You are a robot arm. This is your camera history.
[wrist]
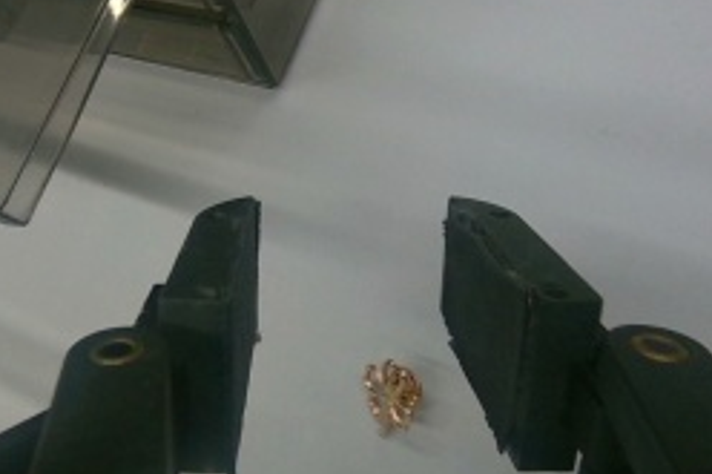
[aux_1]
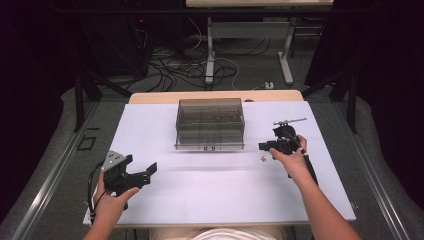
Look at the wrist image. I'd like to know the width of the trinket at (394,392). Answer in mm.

approx. 14 millimeters

